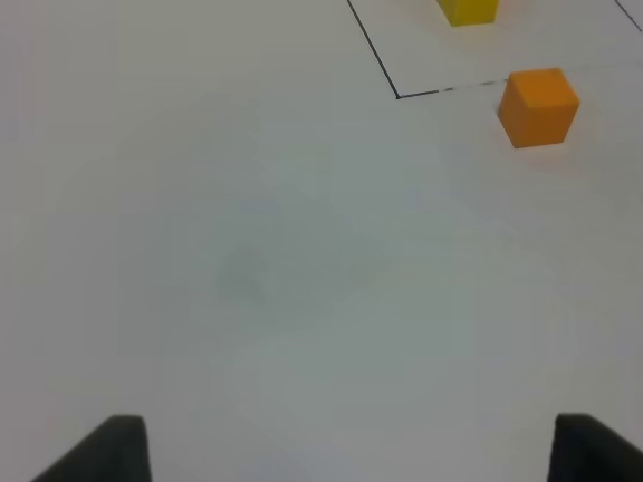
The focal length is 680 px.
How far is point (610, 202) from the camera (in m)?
0.483
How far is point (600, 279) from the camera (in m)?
0.442
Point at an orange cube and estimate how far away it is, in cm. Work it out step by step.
Pixel: (538, 106)
Edge pixels: (497, 112), (579, 103)
Apparent size = sqrt((579 - 497)**2 + (112 - 103)**2) = 82 px
Real size ~ 6.4 cm
Distance from the camera = focal length * real size / apparent size = 680 * 6.4 / 82 = 53.1 cm
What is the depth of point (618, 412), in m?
0.386
